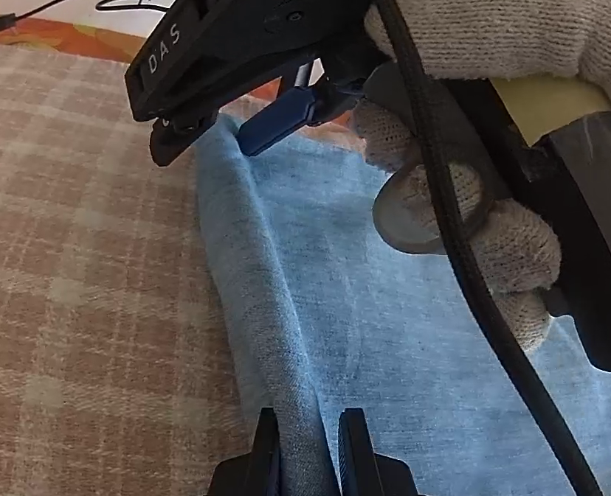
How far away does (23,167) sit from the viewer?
0.206 meters

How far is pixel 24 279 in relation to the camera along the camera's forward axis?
0.524 feet

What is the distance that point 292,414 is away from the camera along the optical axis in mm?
114

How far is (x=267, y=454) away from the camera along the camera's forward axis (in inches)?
3.72

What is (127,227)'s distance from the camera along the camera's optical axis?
20.2cm

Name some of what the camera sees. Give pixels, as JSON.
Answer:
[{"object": "pants", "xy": [395, 287]}]

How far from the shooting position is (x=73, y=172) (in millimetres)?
216

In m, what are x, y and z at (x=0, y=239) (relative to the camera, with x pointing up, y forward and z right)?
(0.008, 0.169, -0.135)

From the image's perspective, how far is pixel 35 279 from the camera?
16.2 centimetres

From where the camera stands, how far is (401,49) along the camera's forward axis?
78mm

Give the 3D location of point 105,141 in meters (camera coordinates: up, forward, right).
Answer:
(0.065, 0.243, -0.116)

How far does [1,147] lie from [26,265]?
0.314 feet
